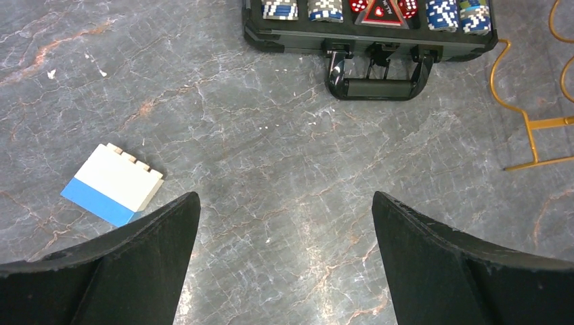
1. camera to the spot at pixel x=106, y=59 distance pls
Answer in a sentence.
The camera's distance to the spot at pixel x=106, y=59 comes out to 32 centimetres.
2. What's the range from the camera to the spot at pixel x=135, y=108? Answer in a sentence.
Looking through the camera, the spot at pixel x=135, y=108 is about 32 centimetres away.
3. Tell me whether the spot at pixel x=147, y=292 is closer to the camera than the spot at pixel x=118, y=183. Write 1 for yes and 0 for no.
1
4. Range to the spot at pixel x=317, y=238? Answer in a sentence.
The spot at pixel x=317, y=238 appears at a camera distance of 35 centimetres.
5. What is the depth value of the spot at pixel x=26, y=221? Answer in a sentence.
By my estimate, the spot at pixel x=26, y=221 is 28 centimetres from the camera.
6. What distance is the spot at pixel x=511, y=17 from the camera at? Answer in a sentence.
The estimated depth of the spot at pixel x=511, y=17 from the camera is 47 centimetres.
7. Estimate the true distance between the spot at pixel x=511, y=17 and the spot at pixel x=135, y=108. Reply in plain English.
Straight-line distance, the spot at pixel x=511, y=17 to the spot at pixel x=135, y=108: 57 centimetres.
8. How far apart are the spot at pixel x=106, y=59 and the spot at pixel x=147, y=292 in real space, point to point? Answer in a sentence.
The distance from the spot at pixel x=106, y=59 to the spot at pixel x=147, y=292 is 31 centimetres.
